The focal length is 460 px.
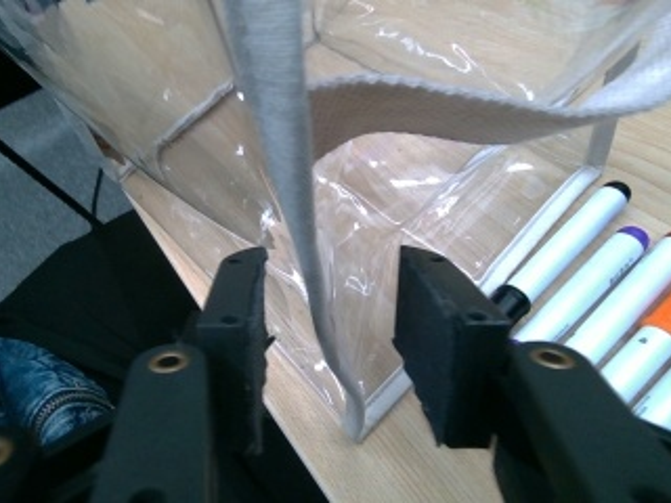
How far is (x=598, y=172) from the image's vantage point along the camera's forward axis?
264 millimetres

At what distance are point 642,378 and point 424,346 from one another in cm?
15.4

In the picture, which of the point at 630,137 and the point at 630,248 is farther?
the point at 630,137

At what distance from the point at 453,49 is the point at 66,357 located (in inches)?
14.45

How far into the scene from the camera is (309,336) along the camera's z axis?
232mm

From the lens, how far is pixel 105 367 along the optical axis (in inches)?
12.65

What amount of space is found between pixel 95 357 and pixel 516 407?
337 mm

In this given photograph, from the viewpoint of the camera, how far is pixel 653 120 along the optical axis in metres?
0.285

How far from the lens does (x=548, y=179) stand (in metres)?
0.269

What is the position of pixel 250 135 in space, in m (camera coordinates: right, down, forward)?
(-0.061, -0.083, 0.320)

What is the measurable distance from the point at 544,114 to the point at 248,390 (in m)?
0.078

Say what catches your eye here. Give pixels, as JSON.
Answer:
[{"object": "pouch", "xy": [279, 126]}]

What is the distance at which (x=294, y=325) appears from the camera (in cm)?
23.6

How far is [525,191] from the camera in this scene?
0.266 meters

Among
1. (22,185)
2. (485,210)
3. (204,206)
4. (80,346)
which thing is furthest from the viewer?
(22,185)

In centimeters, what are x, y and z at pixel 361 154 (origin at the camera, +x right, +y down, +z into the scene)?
(1.6, -6.2, 29.6)

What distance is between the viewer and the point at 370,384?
0.708 ft

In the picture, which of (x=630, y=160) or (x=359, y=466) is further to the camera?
(x=630, y=160)
